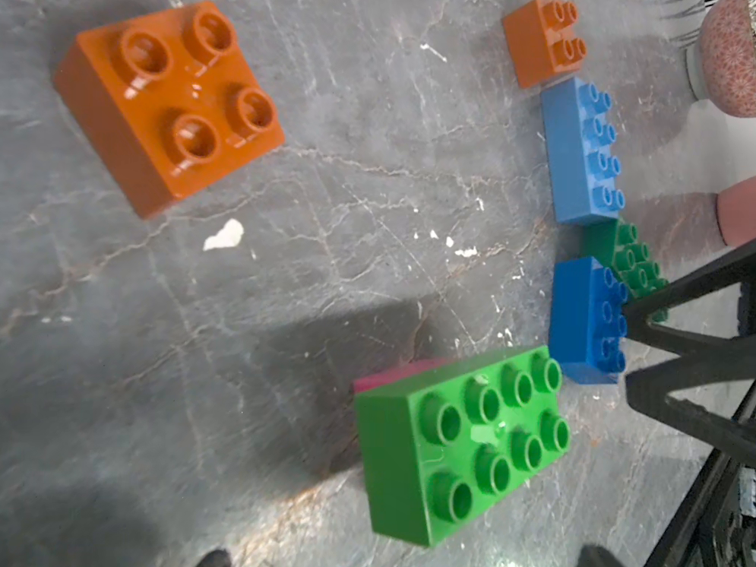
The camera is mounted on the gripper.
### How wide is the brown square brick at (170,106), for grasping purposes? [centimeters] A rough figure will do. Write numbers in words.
Four centimetres.

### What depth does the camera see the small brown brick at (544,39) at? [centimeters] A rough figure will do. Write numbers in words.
Twenty-three centimetres.

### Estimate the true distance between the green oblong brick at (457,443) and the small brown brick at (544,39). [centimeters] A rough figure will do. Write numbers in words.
Eighteen centimetres.

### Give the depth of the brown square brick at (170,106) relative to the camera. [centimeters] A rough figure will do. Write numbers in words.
Ten centimetres.

